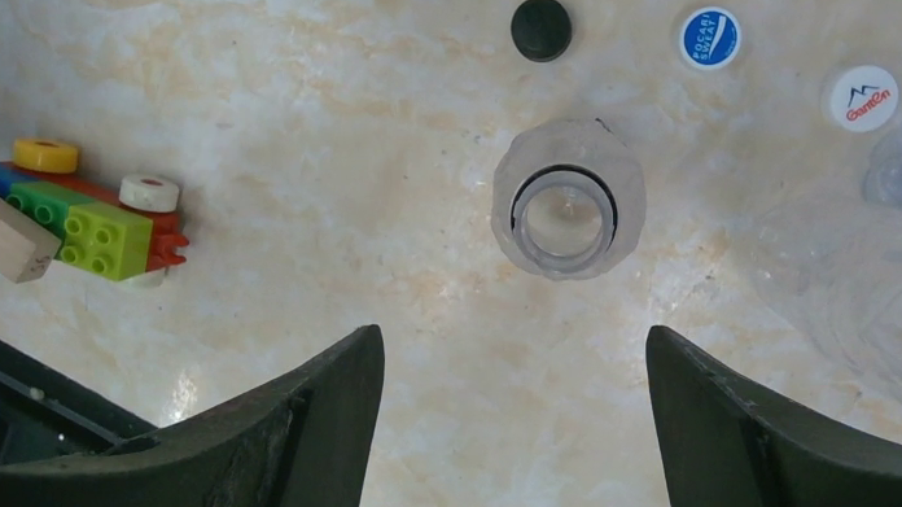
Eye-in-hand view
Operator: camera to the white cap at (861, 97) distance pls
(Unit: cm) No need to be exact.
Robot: Approximately 26 centimetres.
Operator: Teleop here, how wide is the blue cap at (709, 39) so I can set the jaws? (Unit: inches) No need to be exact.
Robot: Approximately 1 inch.
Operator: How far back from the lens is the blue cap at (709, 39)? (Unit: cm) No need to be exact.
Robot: Approximately 26 centimetres.
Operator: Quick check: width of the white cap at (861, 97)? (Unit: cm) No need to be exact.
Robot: Approximately 3 centimetres.
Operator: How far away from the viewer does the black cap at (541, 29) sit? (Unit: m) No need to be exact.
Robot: Approximately 0.27 metres.
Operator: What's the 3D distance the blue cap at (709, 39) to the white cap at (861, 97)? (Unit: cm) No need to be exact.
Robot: Approximately 8 centimetres.
